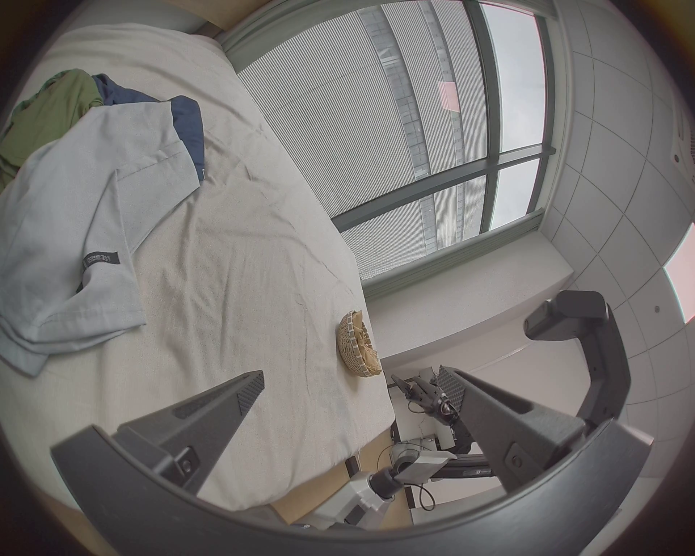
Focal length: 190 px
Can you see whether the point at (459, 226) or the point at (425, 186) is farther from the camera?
the point at (459, 226)

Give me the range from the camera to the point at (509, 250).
2.01 meters

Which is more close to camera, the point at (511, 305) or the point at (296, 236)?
the point at (296, 236)

